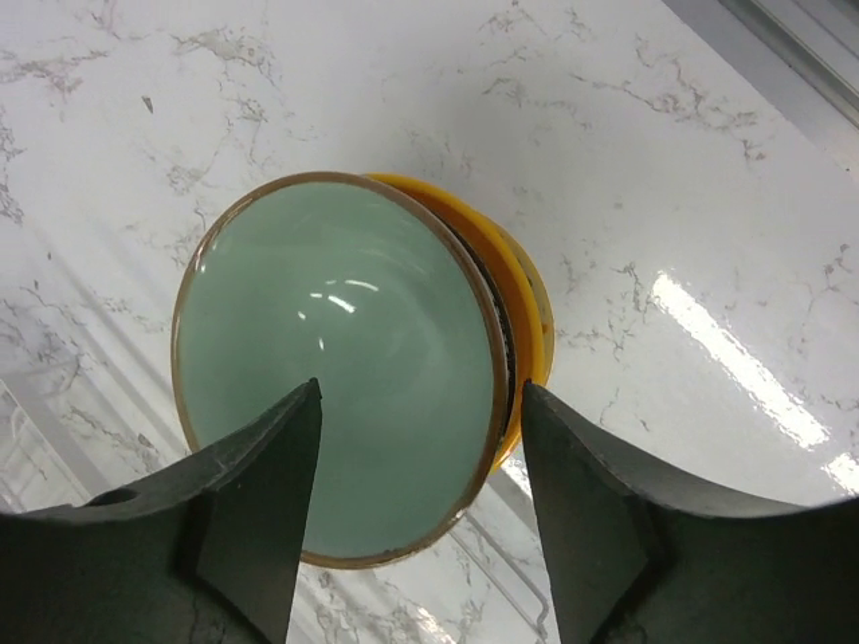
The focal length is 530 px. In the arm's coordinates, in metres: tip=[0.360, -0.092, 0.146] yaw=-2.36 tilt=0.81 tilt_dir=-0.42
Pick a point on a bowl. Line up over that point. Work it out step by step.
Bowl: at (326, 278)
Where the gripper would land: (426, 391)
Offset right in the picture ~ -0.031 m
Offset up in the picture ~ 0.032 m
Picture right, in the arm's axes = (cos(yaw), sin(yaw)) = (cos(-2.36), sin(-2.36)) = (-0.710, -0.704)
Picture up, in the arm's axes = (-sin(yaw), cos(yaw)) = (0.704, -0.710)
Move = offset right * picture right + offset up * picture up = -0.031 * (-0.710, -0.704) + 0.032 * (0.704, -0.710) = (0.045, -0.001) m
Goal = tip + move = (0.360, -0.092) + (0.045, -0.001) = (0.405, -0.093) m
Length of the move = sqrt(0.045**2 + (-0.001)**2) = 0.045 m
Lined up before the move (within 0.02 m)? 0.045 >= 0.02, so no
